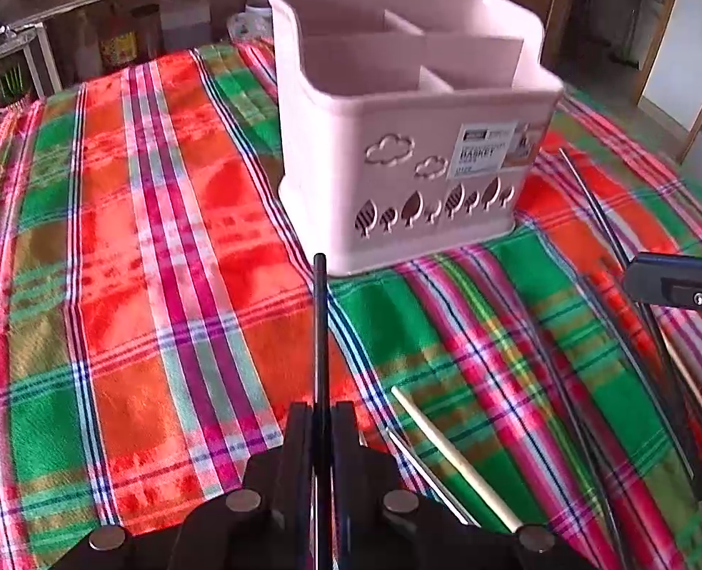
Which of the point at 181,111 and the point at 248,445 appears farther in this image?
the point at 181,111

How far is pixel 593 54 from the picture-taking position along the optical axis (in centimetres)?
283.9

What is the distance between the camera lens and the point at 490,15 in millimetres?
240

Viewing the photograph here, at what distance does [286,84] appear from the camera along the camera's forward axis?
215 mm

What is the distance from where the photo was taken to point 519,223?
296 millimetres

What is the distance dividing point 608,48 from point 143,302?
4110 millimetres

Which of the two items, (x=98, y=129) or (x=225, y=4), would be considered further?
(x=225, y=4)

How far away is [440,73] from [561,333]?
165 millimetres

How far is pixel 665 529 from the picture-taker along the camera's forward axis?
163 mm

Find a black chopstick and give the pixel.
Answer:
(321,331)

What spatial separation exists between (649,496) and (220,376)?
0.238 meters

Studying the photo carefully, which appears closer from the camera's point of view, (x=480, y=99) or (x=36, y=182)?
(x=480, y=99)

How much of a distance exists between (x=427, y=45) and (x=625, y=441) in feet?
0.792

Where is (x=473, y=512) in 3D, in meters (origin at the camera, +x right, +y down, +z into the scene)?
(0.056, 0.101, 0.173)

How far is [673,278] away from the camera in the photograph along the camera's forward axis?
0.150m

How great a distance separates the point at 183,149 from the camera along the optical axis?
1.053ft

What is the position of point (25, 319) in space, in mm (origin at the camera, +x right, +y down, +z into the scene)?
(-194, 19, 209)

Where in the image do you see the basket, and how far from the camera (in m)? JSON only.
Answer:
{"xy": [401, 173], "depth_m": 0.217}

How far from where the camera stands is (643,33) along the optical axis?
8.903ft
